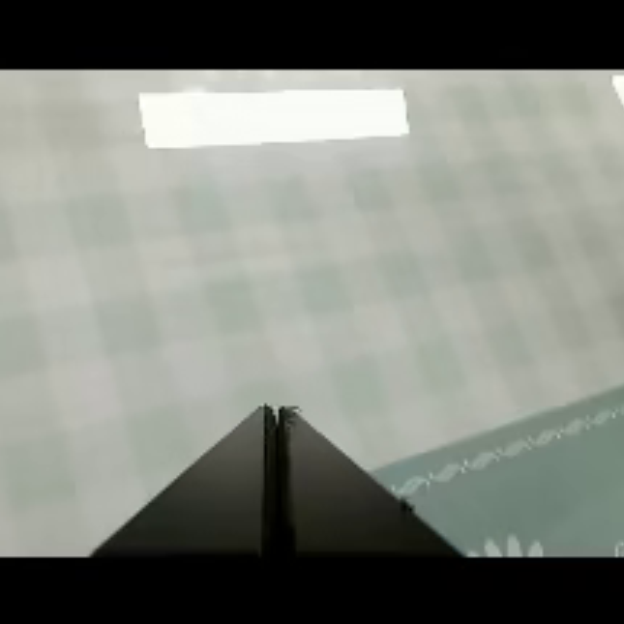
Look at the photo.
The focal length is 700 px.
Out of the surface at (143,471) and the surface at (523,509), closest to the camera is the surface at (143,471).
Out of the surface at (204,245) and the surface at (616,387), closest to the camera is the surface at (204,245).
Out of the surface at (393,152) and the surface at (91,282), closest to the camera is the surface at (91,282).
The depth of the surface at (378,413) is 20.1 in.
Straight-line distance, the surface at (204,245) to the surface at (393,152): 8.2 in.
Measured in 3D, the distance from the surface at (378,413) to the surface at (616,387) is 9.7 in.
